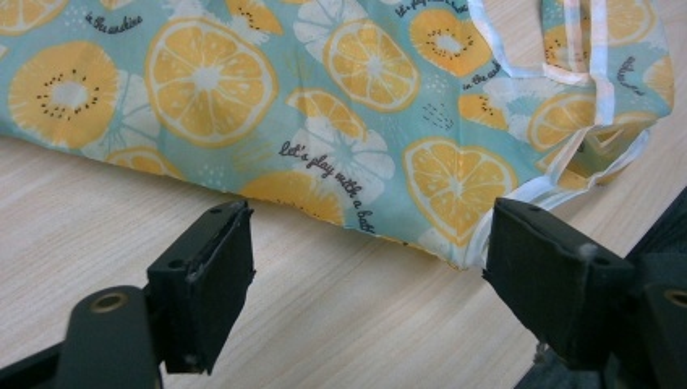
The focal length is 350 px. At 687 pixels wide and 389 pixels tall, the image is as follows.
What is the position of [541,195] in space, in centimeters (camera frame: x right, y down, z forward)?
(9.1, 0.0, 16.1)

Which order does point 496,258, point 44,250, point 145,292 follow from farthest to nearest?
point 44,250
point 496,258
point 145,292

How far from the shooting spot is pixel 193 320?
0.222ft

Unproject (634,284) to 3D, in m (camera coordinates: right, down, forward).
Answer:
(0.054, 0.017, 0.065)

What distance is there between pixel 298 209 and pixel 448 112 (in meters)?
0.09

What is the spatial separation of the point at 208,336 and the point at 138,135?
4.35 inches

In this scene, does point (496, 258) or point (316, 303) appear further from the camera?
point (316, 303)

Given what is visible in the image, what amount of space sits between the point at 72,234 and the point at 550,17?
10.95 inches

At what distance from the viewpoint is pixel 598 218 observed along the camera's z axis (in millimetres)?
167

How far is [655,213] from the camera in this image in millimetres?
172

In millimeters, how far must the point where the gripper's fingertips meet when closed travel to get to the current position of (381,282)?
47

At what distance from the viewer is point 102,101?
14.9 centimetres

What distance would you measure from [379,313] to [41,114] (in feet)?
0.54

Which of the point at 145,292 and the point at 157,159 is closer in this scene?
the point at 145,292

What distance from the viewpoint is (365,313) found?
0.14 m

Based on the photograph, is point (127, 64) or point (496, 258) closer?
point (496, 258)

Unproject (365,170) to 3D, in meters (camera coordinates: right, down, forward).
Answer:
(0.009, -0.010, 0.151)

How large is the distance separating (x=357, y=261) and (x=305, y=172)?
0.04 meters

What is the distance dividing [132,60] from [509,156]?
6.91 inches

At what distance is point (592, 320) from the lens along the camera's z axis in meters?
0.07

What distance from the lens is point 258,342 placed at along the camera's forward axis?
0.14 meters

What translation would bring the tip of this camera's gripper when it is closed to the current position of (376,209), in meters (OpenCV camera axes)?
(0.004, -0.001, 0.033)

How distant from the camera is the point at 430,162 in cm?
16.0

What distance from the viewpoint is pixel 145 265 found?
0.470 ft

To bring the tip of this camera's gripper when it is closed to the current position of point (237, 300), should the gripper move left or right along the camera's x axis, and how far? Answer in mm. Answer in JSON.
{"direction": "left", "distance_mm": 37}

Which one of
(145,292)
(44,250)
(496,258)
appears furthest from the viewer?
(44,250)

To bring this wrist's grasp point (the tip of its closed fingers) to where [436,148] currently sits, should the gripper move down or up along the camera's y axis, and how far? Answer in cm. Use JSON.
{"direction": "up", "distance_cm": 2.9}
